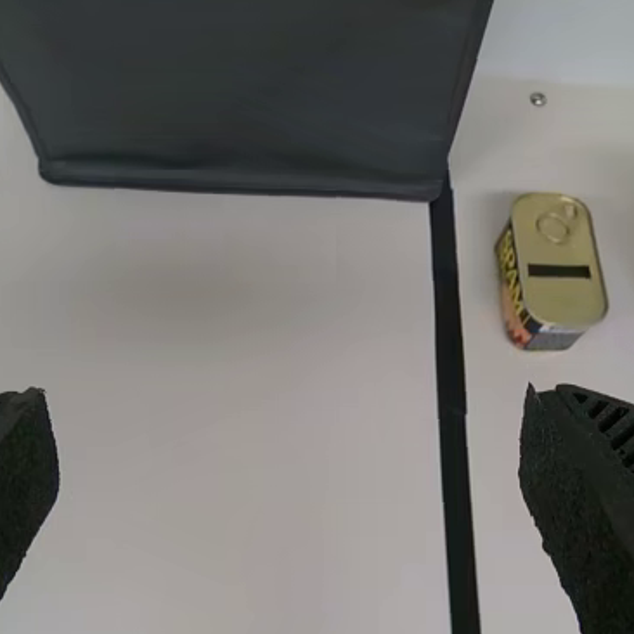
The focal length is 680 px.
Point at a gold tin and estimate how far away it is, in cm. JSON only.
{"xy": [549, 269], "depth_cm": 44.0}
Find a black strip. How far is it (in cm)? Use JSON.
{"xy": [442, 212], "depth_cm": 50.8}
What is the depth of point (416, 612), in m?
0.400
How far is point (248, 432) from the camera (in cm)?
43.4
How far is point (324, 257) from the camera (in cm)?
48.6
